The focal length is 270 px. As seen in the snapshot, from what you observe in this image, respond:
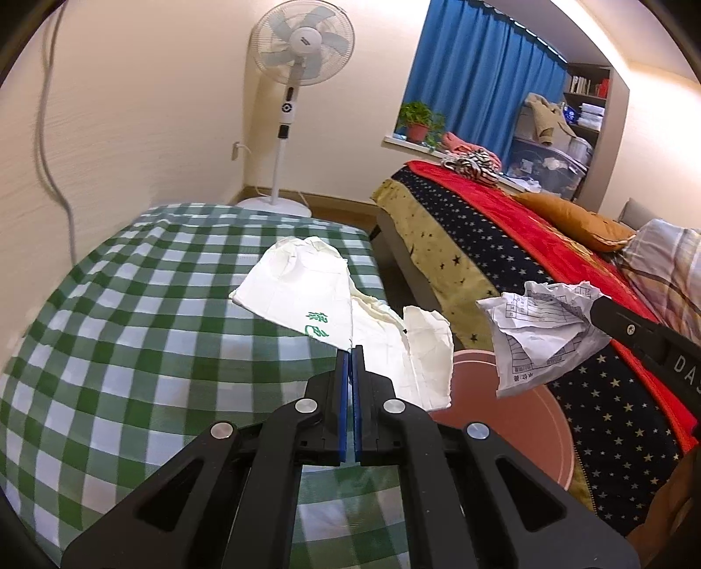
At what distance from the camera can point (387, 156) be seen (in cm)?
142.7

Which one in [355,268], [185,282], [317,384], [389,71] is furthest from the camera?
[389,71]

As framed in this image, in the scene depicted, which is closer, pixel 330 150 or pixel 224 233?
pixel 224 233

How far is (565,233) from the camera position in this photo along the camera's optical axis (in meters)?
0.674

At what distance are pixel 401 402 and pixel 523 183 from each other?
2287 mm

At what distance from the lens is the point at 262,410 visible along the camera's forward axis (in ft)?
0.673

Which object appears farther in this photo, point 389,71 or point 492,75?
point 492,75

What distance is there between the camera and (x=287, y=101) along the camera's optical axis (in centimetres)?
98.9

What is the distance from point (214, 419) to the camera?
0.185m

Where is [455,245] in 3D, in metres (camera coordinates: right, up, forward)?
(0.246, 0.094, 0.593)

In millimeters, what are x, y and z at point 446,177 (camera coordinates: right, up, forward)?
(302, 343, 766)

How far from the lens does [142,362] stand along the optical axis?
0.646 ft

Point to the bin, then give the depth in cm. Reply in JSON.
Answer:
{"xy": [504, 420], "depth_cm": 33.5}

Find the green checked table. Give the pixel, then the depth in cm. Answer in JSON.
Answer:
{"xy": [132, 333], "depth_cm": 21.6}

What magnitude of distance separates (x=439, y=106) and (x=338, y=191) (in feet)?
4.014

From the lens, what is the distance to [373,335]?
16.2 centimetres

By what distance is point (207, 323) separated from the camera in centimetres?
26.4

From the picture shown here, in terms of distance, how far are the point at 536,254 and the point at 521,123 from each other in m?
2.295

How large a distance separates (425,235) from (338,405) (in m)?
0.704

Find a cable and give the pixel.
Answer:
(45, 166)
